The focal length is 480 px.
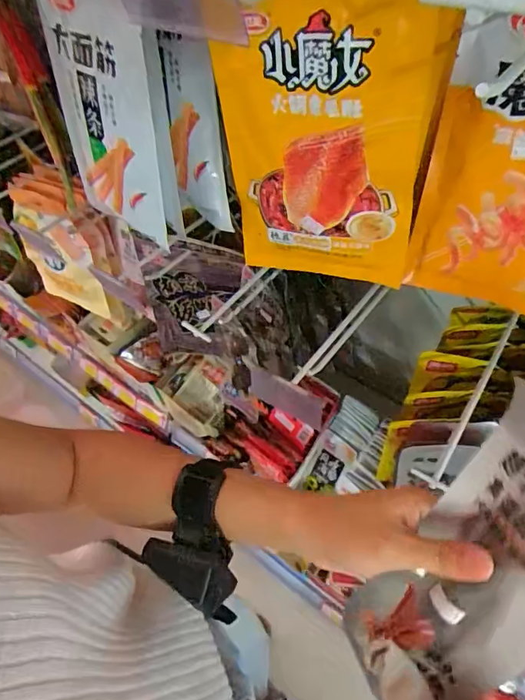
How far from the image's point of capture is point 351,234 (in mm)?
422

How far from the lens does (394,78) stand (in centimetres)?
32.3

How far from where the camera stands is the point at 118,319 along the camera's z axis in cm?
96.0

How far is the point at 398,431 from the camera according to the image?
52.7cm

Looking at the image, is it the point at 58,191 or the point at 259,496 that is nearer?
the point at 259,496

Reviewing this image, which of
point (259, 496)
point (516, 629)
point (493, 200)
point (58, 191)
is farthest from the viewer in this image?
point (58, 191)

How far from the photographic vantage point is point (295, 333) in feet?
2.273

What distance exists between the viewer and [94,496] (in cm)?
38.6

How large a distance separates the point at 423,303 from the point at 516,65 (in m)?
0.437

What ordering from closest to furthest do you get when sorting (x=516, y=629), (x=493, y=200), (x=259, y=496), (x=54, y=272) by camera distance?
1. (x=516, y=629)
2. (x=259, y=496)
3. (x=493, y=200)
4. (x=54, y=272)

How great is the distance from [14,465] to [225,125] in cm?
30.6

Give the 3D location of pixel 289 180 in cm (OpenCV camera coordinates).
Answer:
(2.3, -14.2, 40.1)

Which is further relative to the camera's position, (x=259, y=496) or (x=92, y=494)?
(x=92, y=494)

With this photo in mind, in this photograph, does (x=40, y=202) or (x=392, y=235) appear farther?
(x=40, y=202)

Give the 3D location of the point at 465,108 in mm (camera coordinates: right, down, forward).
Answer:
(152, -181, 354)

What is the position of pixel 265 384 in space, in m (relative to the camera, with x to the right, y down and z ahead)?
(0.005, 0.048, 0.680)

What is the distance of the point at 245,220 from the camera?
0.459 meters

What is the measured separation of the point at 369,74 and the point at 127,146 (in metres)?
0.203

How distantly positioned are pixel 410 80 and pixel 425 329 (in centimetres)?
50.3

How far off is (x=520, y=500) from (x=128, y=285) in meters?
0.692

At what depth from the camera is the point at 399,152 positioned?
0.362m

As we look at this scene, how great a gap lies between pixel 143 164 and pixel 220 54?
11.0 centimetres

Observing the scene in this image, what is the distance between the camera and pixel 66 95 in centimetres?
42.4
